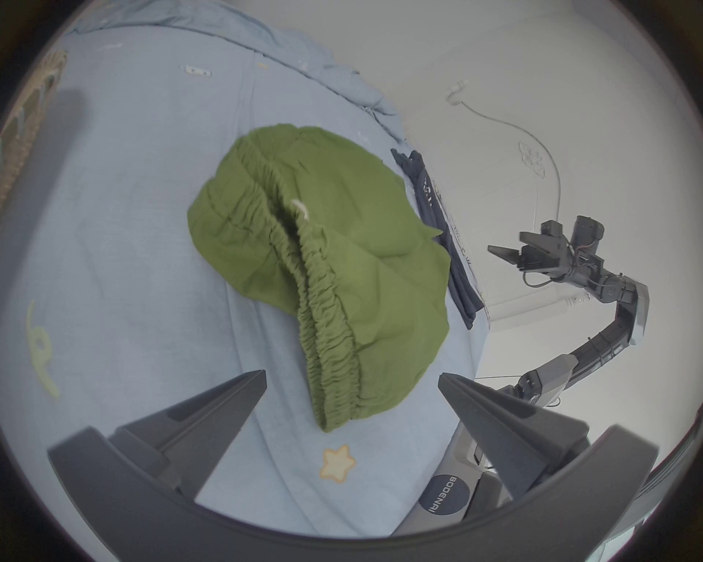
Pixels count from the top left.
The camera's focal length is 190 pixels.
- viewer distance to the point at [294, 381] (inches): 4.9
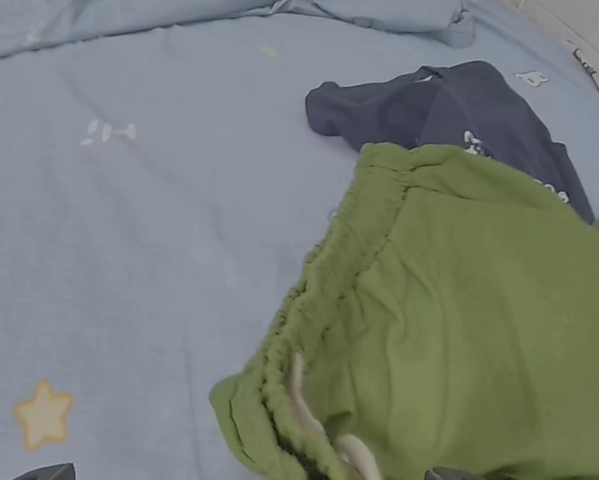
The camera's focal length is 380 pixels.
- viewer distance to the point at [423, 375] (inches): 5.5
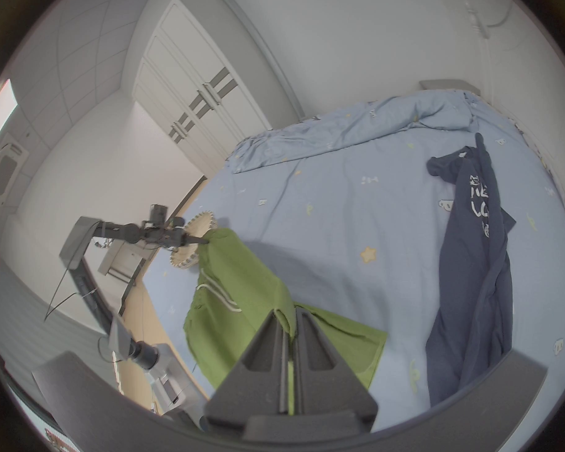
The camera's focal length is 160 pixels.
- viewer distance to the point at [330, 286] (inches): 12.0
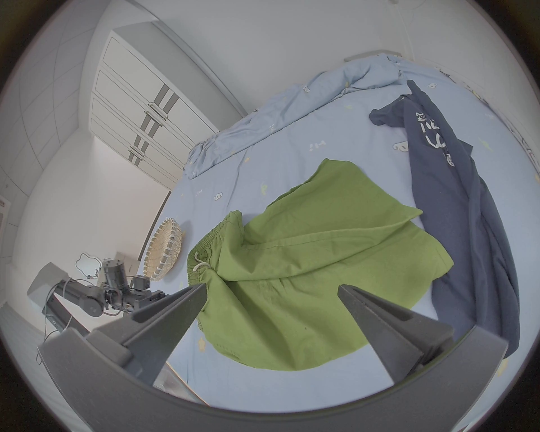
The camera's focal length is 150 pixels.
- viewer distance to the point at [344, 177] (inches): 10.6
